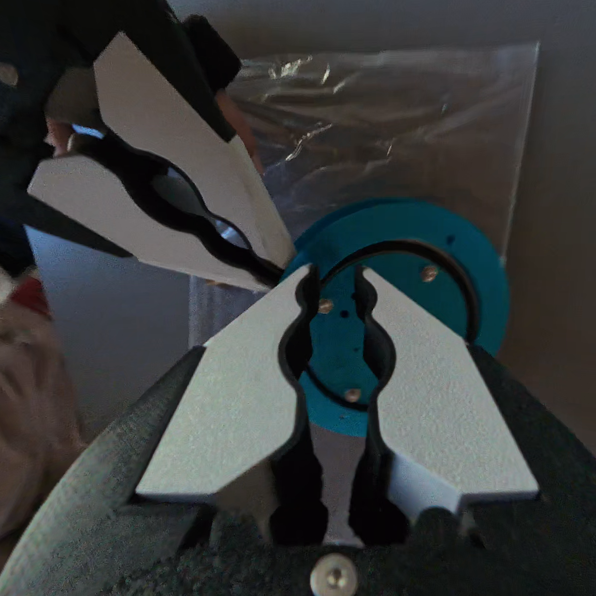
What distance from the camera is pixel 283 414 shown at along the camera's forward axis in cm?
7.7

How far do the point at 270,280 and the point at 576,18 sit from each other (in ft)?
0.62

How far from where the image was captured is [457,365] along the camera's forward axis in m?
0.09

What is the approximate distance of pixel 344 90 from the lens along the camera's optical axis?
0.21m

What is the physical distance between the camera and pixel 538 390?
20.2cm

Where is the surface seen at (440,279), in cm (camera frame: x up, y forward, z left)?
(0.8, 17.1, -6.5)

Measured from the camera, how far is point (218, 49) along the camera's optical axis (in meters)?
0.14

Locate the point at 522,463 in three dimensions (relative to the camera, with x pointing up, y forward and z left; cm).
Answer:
(-2.9, 6.3, -3.9)

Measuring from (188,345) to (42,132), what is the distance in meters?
0.14

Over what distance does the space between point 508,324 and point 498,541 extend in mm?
174

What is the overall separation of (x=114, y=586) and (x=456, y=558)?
46 millimetres

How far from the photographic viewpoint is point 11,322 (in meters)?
0.42

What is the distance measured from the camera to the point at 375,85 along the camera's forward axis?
0.20m

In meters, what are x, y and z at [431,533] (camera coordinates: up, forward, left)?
(-0.035, 0.054, -0.020)

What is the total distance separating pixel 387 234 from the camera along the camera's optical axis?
0.541 feet

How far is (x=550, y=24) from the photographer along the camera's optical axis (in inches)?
6.98
